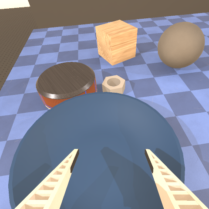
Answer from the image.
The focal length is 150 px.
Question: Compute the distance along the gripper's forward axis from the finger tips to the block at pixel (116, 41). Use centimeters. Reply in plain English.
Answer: In the gripper's forward direction, the gap from the tips to the block at pixel (116, 41) measures 15.5 centimeters.

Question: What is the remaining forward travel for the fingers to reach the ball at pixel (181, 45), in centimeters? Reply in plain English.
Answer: The axial distance from the jaws to the ball at pixel (181, 45) is 11.3 centimeters.

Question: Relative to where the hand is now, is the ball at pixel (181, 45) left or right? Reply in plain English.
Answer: To reach the ball at pixel (181, 45), the hand has to go right.

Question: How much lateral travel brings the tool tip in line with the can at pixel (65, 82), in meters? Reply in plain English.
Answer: The off-center distance of the can at pixel (65, 82) from the gripper centerline is 0.064 meters to the left.

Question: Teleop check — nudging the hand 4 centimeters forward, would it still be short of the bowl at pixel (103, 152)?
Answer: no

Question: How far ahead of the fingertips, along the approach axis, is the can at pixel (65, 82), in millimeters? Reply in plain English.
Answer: Along the tool axis, the can at pixel (65, 82) sits beyond the tool tip by 78 millimeters.

